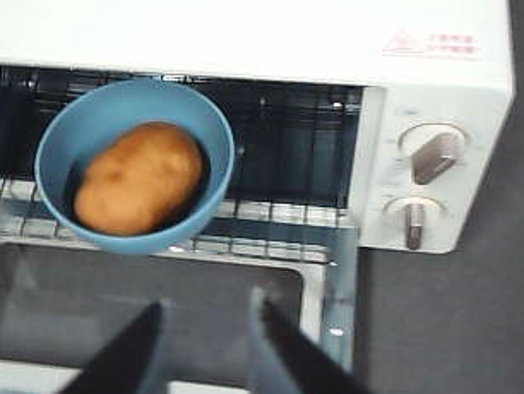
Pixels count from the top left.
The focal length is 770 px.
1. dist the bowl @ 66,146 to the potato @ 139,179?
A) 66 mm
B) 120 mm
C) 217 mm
A
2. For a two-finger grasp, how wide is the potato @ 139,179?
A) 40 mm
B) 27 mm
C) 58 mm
C
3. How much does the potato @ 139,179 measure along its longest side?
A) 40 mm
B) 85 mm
B
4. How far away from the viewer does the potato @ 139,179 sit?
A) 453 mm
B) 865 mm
A
